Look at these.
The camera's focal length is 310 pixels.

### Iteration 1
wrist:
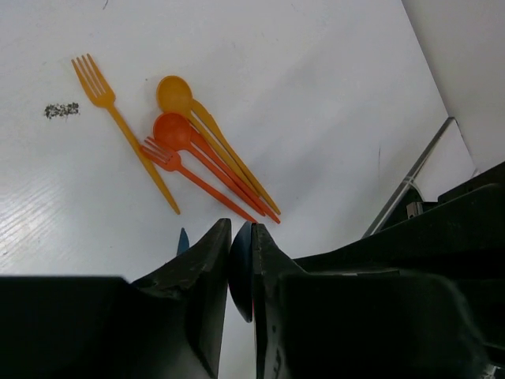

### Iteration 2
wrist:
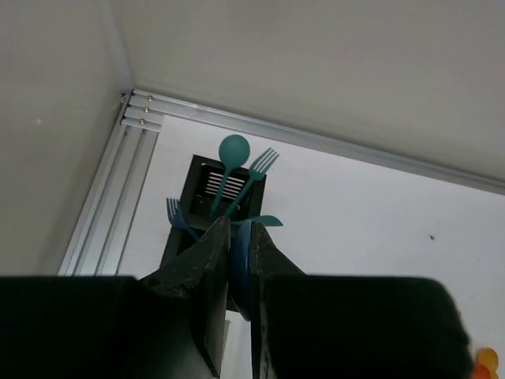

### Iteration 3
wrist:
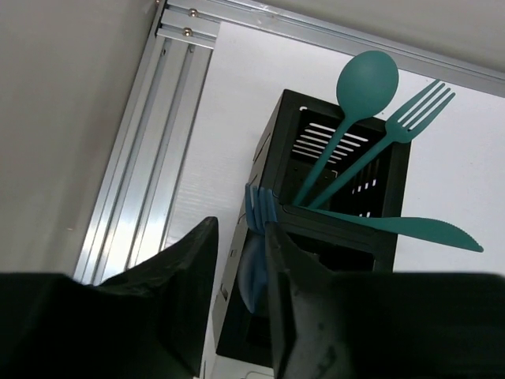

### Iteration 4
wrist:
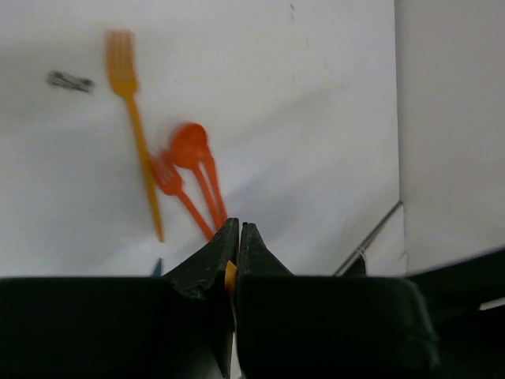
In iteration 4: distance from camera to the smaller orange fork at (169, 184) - 28.4 cm
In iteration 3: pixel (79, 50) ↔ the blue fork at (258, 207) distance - 21.9 cm
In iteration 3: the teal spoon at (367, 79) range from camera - 20.4 cm
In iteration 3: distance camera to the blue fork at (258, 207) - 17.2 cm
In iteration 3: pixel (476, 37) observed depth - 40.4 cm
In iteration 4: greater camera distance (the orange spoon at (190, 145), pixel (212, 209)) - Pixel (212, 209)
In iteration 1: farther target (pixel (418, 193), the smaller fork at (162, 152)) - Pixel (418, 193)
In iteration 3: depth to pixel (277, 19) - 40.8 cm
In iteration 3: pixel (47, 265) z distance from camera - 28.8 cm
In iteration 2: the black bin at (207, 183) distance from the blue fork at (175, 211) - 11.6 cm
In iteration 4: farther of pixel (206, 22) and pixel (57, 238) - Pixel (206, 22)
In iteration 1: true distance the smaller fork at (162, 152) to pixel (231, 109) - 10.2 cm
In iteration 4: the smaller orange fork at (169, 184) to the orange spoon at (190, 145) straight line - 4.0 cm
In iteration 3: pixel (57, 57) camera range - 23.4 cm
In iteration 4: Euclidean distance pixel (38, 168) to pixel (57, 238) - 5.3 cm
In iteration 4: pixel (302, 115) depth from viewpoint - 40.6 cm
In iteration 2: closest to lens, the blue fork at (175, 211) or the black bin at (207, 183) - The blue fork
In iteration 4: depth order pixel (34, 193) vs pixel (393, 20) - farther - Pixel (393, 20)
